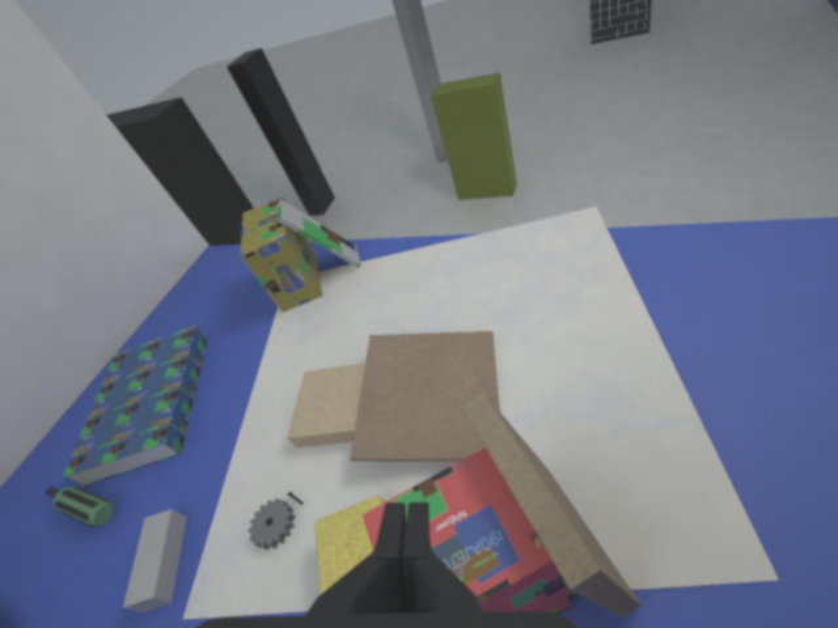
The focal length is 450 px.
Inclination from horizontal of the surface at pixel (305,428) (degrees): 1 deg
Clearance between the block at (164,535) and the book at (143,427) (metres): 0.081 m
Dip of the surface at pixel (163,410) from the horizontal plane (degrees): 0 deg
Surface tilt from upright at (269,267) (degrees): 0 deg
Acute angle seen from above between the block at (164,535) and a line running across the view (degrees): 78 deg
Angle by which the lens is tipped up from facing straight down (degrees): 46 deg
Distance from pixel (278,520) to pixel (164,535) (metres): 0.114 m
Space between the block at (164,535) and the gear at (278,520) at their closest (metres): 0.079 m
